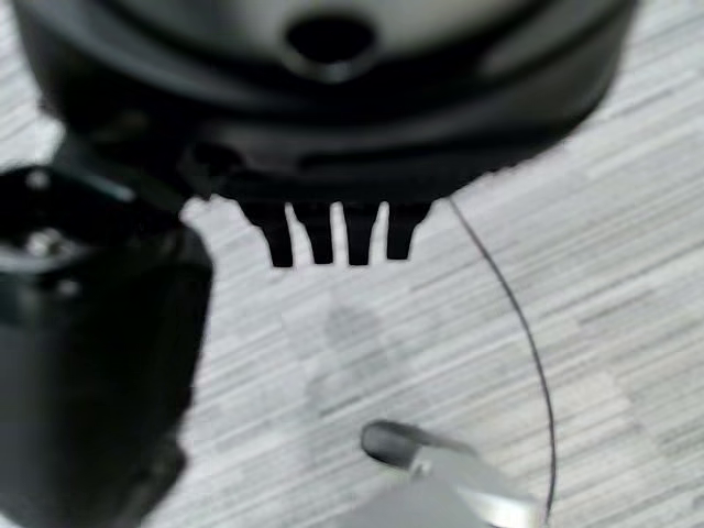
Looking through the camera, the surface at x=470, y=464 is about 325 mm away.
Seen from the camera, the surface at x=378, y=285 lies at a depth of 587 mm.
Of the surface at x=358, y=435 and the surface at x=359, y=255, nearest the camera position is the surface at x=359, y=255.
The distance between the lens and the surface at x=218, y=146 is 56 mm.
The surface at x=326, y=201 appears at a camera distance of 85 mm.
